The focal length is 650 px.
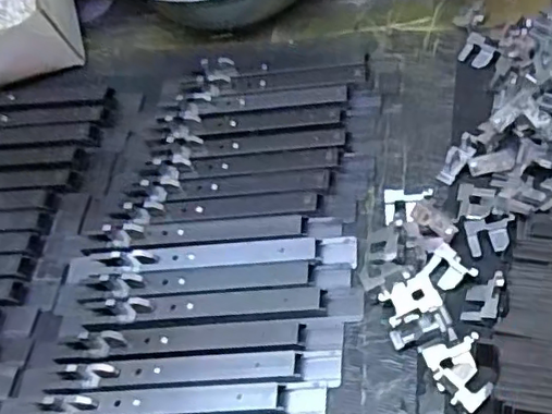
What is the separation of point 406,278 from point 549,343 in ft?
0.35

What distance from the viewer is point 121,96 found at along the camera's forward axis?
65.6cm

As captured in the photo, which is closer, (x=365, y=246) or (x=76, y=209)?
(x=365, y=246)

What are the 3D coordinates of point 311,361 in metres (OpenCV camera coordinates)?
(0.024, 0.100, 0.418)

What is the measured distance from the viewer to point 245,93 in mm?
600

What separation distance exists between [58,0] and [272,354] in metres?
0.45

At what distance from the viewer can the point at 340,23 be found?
649 mm

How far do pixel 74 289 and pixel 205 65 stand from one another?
9.08 inches

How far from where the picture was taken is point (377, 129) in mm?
544

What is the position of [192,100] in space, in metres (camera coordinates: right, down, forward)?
(-0.066, -0.089, 0.597)

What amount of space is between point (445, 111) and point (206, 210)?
21.4 cm

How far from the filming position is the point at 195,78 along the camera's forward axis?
60.8 centimetres

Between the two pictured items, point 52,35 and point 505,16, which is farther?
point 52,35

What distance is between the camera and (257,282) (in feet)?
1.52

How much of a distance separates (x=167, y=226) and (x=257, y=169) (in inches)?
3.25

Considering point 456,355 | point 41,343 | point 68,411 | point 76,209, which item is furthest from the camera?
point 76,209

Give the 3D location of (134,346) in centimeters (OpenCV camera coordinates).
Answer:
(-9.0, 9.5, 45.5)

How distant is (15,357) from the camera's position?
49.8 centimetres

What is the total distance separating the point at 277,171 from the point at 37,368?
21.9 cm

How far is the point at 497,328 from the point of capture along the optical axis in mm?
384

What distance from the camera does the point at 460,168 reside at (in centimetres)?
48.3

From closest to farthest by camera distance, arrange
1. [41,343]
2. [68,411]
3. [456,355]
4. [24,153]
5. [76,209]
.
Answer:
[456,355] → [68,411] → [41,343] → [76,209] → [24,153]

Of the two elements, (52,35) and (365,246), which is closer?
(365,246)
